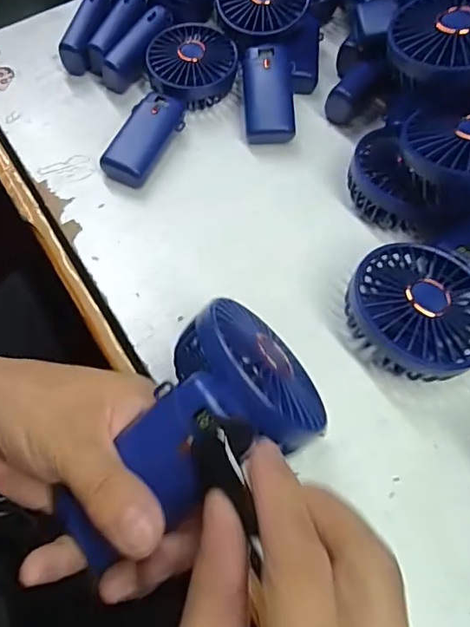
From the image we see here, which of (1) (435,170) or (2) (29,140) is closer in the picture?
(1) (435,170)

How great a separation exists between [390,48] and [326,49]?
0.557ft

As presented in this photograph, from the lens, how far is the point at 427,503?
1.129 ft

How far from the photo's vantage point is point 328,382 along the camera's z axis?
1.204ft

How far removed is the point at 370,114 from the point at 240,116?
12.6 centimetres

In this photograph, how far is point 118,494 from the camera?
0.213 m

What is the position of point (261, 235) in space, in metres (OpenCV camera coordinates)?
(0.018, -0.069, 0.403)

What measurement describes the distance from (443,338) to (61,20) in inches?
19.28

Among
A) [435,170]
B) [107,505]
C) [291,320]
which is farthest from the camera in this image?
[291,320]

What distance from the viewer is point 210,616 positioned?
194mm

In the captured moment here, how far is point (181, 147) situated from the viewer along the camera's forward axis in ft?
1.400

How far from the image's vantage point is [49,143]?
0.417 meters

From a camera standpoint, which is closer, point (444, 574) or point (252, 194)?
point (444, 574)

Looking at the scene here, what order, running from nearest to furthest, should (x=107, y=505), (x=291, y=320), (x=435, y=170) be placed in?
(x=107, y=505) < (x=435, y=170) < (x=291, y=320)

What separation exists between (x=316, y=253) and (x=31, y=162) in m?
0.261

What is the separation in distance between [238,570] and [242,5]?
43.5 cm

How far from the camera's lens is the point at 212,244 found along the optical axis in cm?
39.7

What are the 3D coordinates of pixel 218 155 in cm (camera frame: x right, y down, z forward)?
(-1.6, -14.7, 43.0)

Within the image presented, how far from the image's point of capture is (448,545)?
0.338 meters

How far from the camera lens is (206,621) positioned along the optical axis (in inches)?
7.63

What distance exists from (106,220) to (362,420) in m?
0.233

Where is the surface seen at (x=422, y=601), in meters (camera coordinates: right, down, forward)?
(0.092, 0.140, 0.326)
